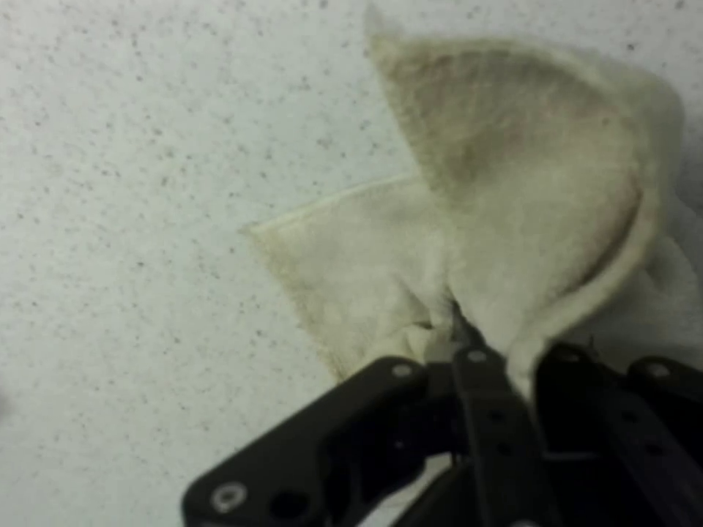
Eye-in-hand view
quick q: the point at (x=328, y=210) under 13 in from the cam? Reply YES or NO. YES
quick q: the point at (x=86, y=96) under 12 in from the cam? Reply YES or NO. YES
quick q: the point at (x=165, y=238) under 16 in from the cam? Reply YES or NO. YES
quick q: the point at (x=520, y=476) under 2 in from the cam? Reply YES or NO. NO
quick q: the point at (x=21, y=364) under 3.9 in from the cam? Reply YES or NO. NO
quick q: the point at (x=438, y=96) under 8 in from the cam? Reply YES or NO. YES
